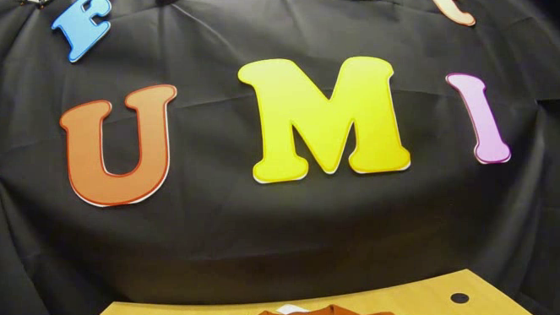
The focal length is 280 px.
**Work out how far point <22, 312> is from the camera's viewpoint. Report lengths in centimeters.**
The camera is 35 cm from point <22, 312>.

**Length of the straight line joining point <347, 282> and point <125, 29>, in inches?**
That's roughly 35 in.

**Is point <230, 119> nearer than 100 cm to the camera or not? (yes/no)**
yes

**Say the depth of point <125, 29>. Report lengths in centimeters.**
The camera is 54 cm from point <125, 29>.

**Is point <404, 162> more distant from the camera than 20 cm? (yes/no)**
yes

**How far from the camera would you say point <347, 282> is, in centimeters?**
It's 55 cm away.

